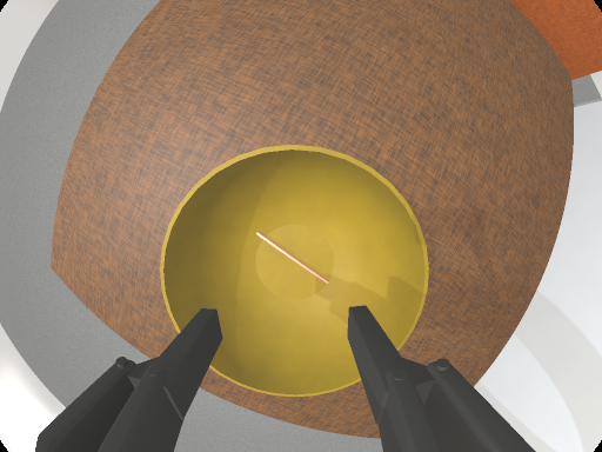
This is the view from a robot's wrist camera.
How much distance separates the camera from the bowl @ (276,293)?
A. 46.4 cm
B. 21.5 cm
B. 21.5 cm

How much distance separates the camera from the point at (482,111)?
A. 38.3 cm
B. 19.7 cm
B. 19.7 cm

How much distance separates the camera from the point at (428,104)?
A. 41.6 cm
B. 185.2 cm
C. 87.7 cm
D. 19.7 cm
D. 19.7 cm

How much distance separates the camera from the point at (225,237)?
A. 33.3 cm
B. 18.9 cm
B. 18.9 cm

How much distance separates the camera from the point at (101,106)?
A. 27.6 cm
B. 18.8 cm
B. 18.8 cm

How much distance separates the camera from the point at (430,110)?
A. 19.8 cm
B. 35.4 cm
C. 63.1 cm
A. 19.8 cm

